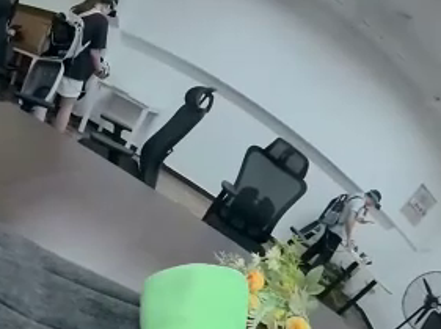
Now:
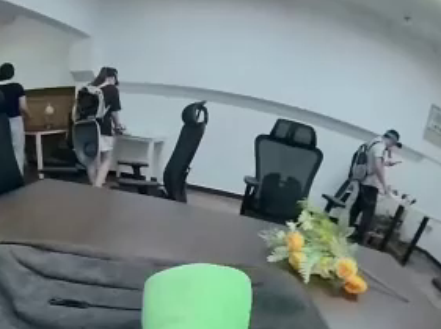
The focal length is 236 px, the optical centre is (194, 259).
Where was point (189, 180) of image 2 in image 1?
[165, 161]
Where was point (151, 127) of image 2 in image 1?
[152, 95]
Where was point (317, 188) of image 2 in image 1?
[288, 219]
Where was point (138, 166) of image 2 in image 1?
[121, 128]
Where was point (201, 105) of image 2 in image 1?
[209, 92]
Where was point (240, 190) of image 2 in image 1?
[213, 191]
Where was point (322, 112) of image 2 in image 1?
[319, 148]
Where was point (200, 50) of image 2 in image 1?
[231, 42]
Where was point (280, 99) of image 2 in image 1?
[284, 120]
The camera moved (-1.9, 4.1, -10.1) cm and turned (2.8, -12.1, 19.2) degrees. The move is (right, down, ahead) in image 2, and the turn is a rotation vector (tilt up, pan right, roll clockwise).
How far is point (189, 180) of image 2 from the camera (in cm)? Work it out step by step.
Same point in image 1: (165, 161)
Lens distortion: small
Corrected for the turn = (165, 161) rotated by (-2.8, 12.1, -19.2) degrees = (186, 182)
Disparity in x = 186 − 189 = -3 px, too small to triangulate
Depth by eye ≈ 340.9 cm
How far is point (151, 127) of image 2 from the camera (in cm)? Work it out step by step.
Same point in image 1: (152, 95)
Lens distortion: too large to triangulate
Depth by eye ≈ 311.5 cm
